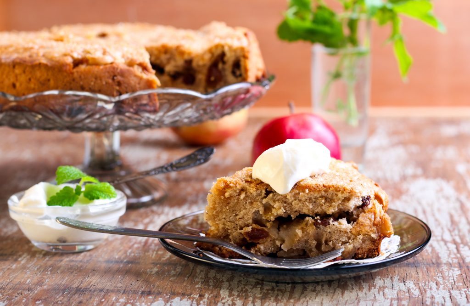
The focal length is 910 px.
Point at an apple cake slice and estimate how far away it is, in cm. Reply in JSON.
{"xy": [299, 214], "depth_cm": 56.1}
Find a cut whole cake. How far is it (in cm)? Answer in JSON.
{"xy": [186, 52], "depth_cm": 74.5}
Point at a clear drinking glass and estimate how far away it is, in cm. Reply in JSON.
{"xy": [345, 92], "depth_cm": 88.2}
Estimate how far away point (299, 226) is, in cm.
55.5
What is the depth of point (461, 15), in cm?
116.7
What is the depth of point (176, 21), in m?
1.20
